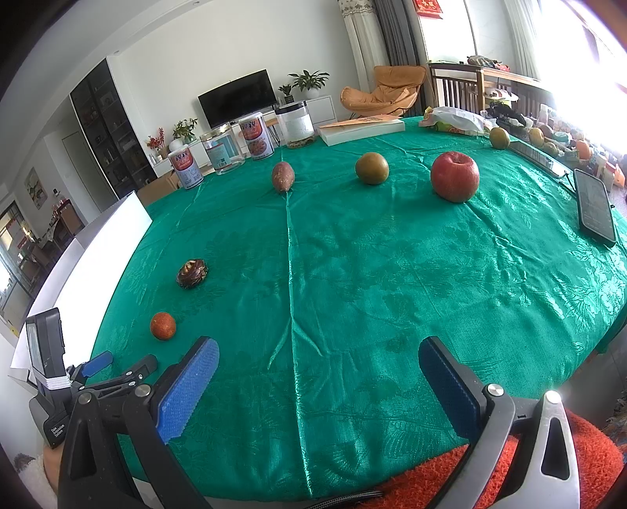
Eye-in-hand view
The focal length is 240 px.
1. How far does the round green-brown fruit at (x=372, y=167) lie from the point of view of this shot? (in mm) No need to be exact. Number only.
319
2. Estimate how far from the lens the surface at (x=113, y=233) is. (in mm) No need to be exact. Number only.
359
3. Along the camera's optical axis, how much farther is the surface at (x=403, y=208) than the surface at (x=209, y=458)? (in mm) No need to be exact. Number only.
152
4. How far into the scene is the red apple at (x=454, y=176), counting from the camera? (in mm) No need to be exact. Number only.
243
